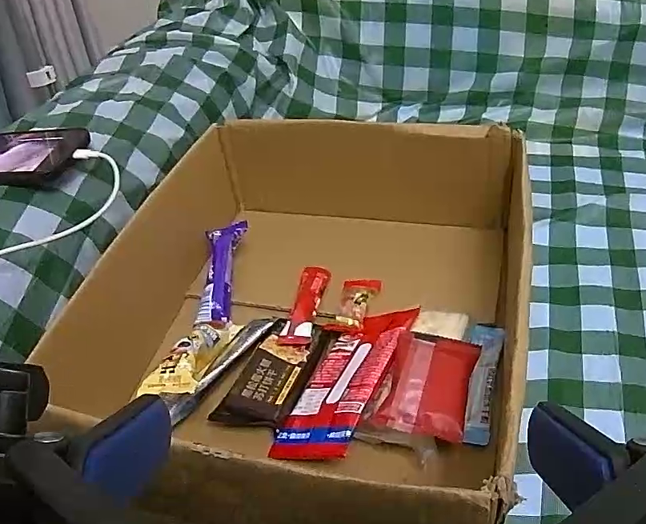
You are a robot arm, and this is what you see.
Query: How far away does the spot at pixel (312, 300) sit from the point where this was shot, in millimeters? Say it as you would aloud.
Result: Four hundred fifty-eight millimetres
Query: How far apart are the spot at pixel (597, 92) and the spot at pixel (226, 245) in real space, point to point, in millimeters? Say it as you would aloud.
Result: Four hundred eighty-six millimetres
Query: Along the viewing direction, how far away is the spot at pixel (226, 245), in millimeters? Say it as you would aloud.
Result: Four hundred eighty-six millimetres
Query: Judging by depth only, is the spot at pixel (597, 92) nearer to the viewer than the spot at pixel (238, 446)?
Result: No
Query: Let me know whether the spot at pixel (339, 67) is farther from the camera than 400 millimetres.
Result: Yes
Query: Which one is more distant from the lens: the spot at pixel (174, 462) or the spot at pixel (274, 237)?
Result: The spot at pixel (274, 237)
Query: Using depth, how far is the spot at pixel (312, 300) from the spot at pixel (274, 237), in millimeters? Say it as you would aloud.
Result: One hundred twelve millimetres
